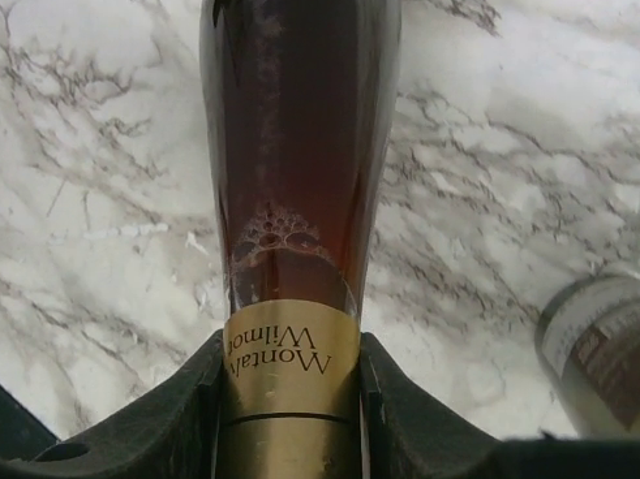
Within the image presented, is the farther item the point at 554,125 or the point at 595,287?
the point at 554,125

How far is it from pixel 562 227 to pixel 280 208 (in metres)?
0.235

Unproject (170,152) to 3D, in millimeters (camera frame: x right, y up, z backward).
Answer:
(-92, 53, -351)

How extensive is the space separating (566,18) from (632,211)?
107 mm

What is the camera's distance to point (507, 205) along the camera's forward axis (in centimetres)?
31.4

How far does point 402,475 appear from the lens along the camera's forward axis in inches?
2.74

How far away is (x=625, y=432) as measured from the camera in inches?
6.40

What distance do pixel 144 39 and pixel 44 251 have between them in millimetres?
152

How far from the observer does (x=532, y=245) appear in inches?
12.31

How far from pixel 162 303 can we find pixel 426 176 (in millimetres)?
183

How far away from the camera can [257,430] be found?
105 millimetres

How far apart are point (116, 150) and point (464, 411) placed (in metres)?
0.266

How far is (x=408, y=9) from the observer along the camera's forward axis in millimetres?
315

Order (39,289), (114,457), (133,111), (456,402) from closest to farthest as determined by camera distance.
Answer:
1. (114,457)
2. (456,402)
3. (133,111)
4. (39,289)

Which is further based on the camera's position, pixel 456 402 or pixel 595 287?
pixel 456 402

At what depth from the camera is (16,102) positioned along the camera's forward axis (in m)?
0.369

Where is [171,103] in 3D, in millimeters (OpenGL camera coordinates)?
(-90, 82, -347)

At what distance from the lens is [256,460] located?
0.332 feet

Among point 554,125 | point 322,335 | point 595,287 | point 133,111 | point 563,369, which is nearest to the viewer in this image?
point 322,335

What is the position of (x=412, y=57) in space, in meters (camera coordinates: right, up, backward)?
(0.051, 0.100, -0.317)

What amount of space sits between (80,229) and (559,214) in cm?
29.3

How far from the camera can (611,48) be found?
297mm

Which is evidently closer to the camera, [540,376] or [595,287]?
[595,287]
